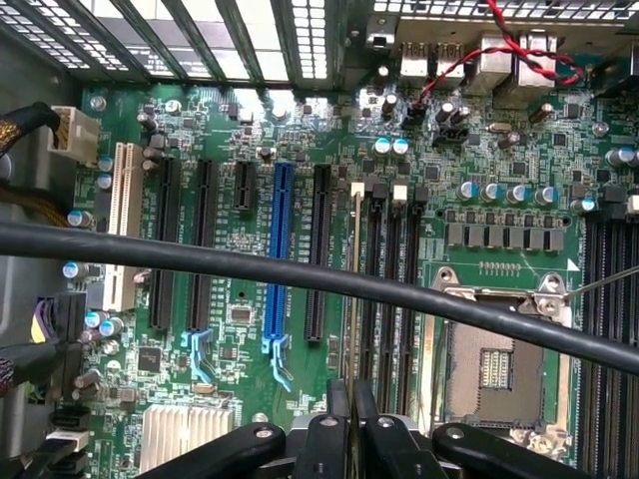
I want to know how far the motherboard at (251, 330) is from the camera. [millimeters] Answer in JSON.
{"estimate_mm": 209}

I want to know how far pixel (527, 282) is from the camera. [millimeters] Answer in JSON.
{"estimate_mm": 205}

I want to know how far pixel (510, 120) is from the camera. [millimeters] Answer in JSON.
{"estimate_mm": 210}

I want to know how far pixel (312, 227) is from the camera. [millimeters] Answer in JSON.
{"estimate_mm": 207}

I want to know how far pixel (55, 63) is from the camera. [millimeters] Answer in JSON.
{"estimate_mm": 197}

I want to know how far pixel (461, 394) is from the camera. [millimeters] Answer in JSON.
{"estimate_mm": 203}

